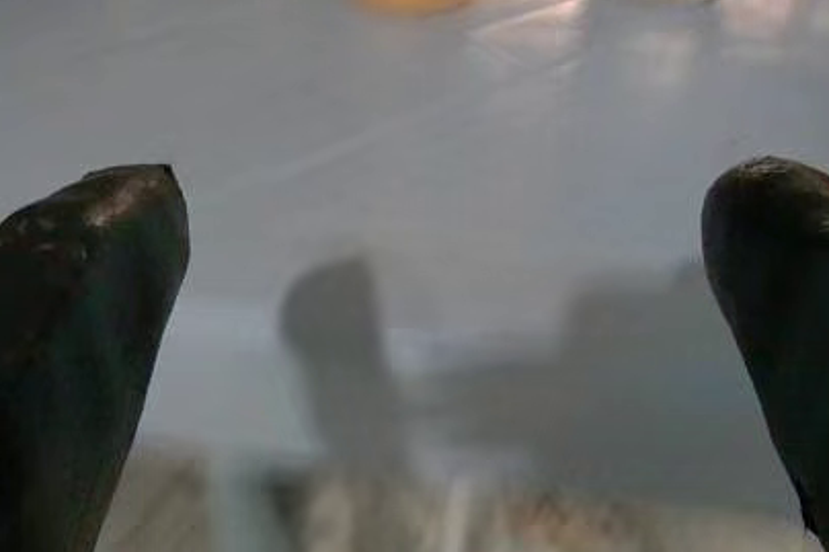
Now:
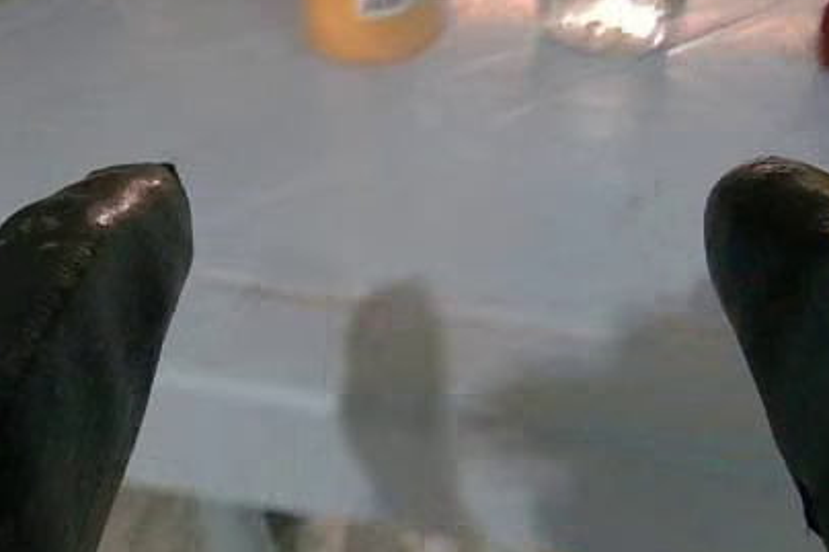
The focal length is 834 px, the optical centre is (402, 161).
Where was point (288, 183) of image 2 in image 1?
[357, 133]
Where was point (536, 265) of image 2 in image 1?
[646, 207]
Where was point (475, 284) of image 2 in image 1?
[584, 228]
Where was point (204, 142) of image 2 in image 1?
[256, 95]
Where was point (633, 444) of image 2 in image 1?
hidden
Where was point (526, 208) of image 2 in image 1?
[619, 151]
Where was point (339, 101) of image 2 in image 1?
[392, 52]
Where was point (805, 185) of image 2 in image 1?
on the gripper
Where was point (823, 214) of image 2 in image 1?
on the gripper
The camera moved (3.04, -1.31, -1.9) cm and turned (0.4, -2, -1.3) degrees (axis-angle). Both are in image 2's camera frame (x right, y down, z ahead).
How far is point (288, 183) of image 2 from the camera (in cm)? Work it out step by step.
Same point in image 1: (357, 133)
Lens distortion: small
With the camera's turn undone = (357, 133) rotated by (-0.4, 2, 1.3) degrees = (387, 138)
Shift in x = 387 - 288 = 99 px
Pixels from centre = 387 - 402 = -15 px
Depth = (focal length * move right - pixels from centre * move ahead) / shift = (834 * 3.04 - (-15) * (-1.9)) / 99 = (2535.36 - 28.5) / 99 = 2506.86 / 99 = 25.3 cm
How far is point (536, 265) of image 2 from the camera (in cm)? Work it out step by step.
Same point in image 1: (646, 207)
Lens distortion: small
With the camera's turn undone = (646, 207) rotated by (-0.4, 2, 1.3) degrees = (677, 219)
Shift in x = 677 - 536 = 141 px
Pixels from centre = 677 - 402 = 275 px
Depth = (focal length * move right - pixels from centre * move ahead) / shift = (834 * 3.04 - 275 * (-1.9)) / 141 = (2535.36 - (-522.5)) / 141 = 3057.86 / 141 = 21.7 cm
